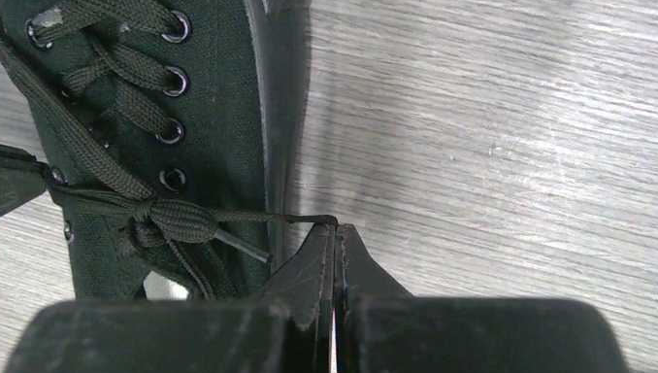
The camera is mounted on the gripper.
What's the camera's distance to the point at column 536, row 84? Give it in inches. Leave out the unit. 5.4
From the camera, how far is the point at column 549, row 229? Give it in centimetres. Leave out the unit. 15.3
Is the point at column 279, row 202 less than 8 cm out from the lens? no
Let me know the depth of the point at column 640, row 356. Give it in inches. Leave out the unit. 6.4
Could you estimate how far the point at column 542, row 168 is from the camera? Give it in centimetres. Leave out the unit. 14.6
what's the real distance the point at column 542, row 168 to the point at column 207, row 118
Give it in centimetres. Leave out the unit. 11.6
